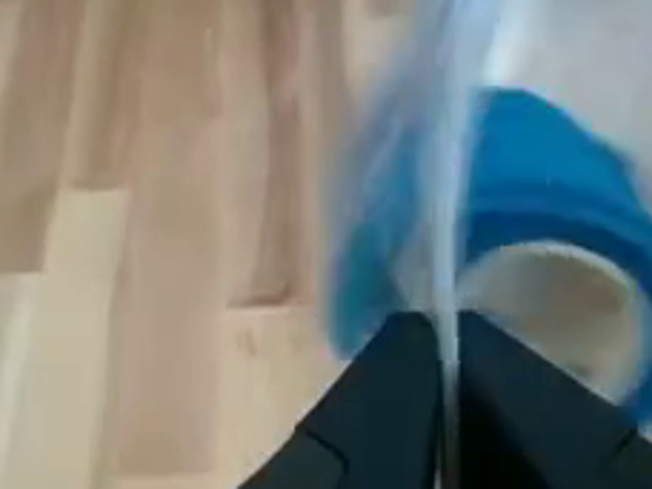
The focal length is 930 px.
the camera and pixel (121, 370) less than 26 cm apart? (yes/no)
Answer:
No.
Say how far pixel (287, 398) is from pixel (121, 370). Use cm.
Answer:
7.8 cm.
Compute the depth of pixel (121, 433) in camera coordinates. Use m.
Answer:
0.407 m.
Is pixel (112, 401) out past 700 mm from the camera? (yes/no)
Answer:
No.
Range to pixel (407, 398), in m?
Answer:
0.080 m.
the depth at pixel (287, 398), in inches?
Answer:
16.4 in.
